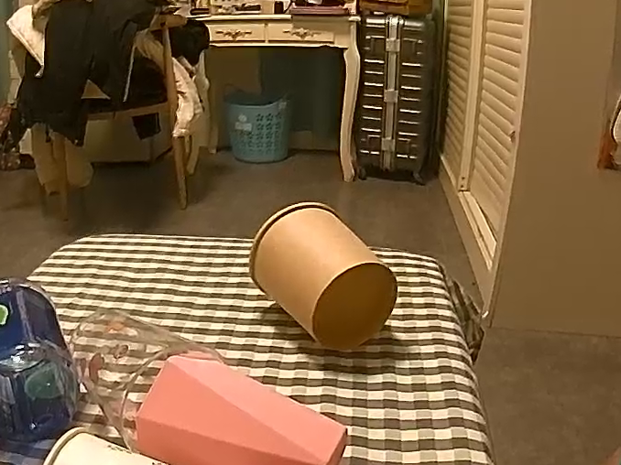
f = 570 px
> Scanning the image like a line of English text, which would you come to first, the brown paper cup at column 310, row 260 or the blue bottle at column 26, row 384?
The blue bottle.
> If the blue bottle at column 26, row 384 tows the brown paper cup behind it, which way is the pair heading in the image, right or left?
Left.
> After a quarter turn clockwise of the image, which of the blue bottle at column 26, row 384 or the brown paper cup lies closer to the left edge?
The blue bottle.
